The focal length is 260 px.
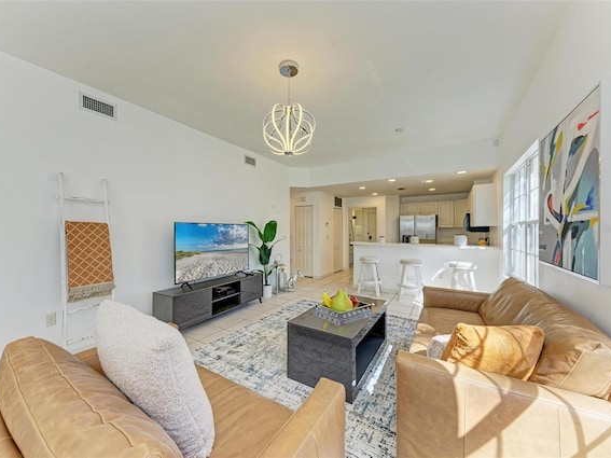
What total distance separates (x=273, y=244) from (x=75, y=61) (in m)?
3.76

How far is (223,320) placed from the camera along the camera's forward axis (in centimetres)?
353

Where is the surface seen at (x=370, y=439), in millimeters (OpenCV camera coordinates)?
(380, 1250, 1572)

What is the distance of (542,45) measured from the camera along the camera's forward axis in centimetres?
213

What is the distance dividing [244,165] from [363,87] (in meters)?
2.55

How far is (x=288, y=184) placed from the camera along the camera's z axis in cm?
581

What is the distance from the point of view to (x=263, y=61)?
225 centimetres

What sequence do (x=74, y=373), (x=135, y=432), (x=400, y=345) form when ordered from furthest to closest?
(x=400, y=345) → (x=74, y=373) → (x=135, y=432)

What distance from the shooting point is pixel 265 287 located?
4694mm

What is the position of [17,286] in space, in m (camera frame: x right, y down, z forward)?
(-2.51, 0.50, 2.20)

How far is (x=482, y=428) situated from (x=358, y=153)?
4.45 m

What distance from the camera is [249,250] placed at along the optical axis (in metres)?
4.68

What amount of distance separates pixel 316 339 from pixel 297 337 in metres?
0.16

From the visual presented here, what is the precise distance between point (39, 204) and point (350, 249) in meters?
8.04

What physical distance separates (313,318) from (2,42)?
3.35 meters

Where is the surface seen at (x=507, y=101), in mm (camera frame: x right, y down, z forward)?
(2271, -1440, 3038)

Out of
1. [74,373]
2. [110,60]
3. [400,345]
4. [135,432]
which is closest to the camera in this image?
[135,432]

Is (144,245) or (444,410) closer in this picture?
(444,410)

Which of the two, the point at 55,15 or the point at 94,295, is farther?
the point at 94,295

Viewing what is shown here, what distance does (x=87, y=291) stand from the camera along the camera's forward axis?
8.08 ft

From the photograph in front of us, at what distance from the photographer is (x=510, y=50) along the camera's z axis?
218 cm

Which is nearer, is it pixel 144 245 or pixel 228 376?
pixel 228 376

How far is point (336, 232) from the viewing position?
7.57 m
